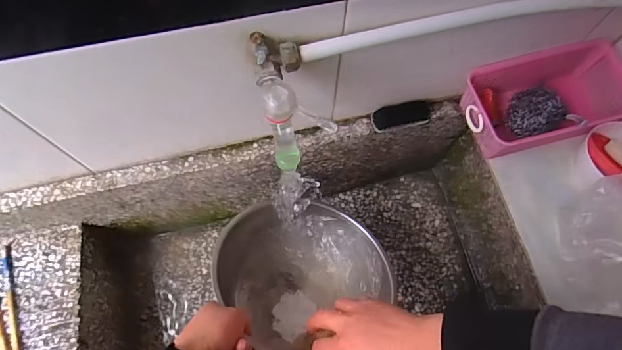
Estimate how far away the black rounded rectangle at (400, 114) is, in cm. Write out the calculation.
Opposite edges: (371, 121), (430, 109)
True span ≈ 8.4 cm
Apparent span = sqrt((430 - 371)^2 + (121 - 109)^2) = 60 px
Focal length ≈ 390 px
Depth = focal length * true span / apparent span = 390 * 8.4 / 60 = 54.6 cm
